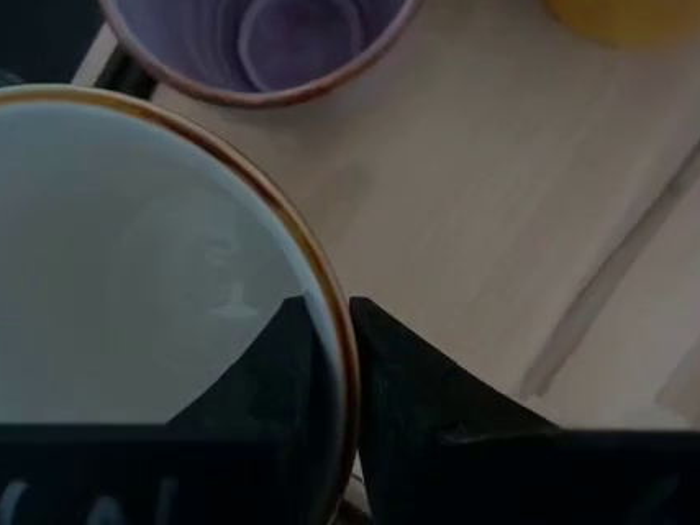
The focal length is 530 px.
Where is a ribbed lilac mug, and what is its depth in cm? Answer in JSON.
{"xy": [258, 9], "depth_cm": 21.6}
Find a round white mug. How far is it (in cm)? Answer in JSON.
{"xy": [40, 328], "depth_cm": 12.2}
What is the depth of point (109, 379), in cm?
12.4
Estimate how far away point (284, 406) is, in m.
0.064
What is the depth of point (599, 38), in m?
0.199
